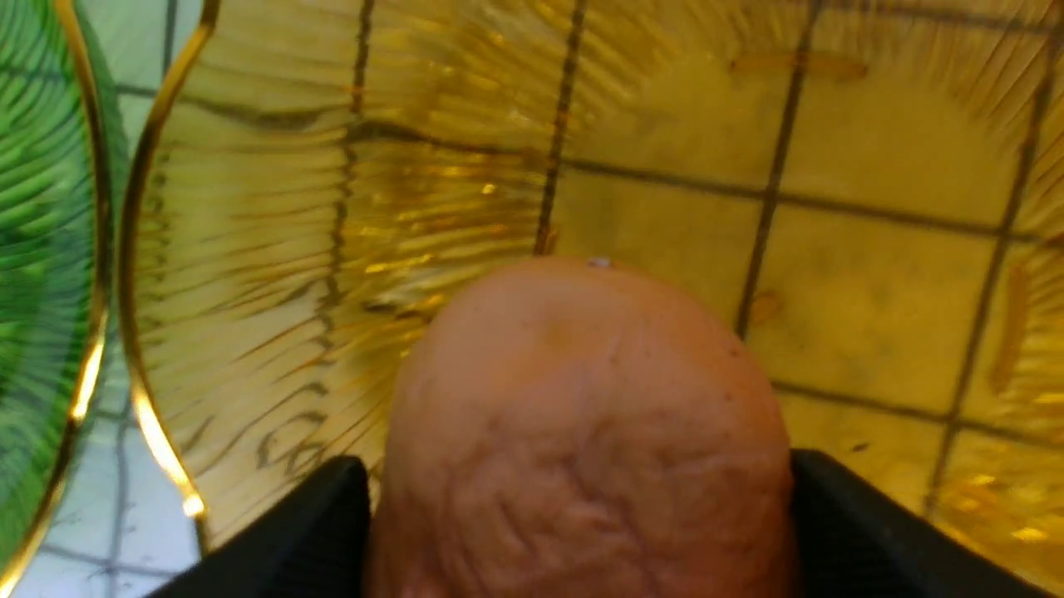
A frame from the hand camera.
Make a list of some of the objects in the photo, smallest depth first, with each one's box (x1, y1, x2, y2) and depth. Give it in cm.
1. yellow glass plate: [120, 0, 1064, 591], 16.6 cm
2. green glass plate: [0, 0, 128, 595], 18.3 cm

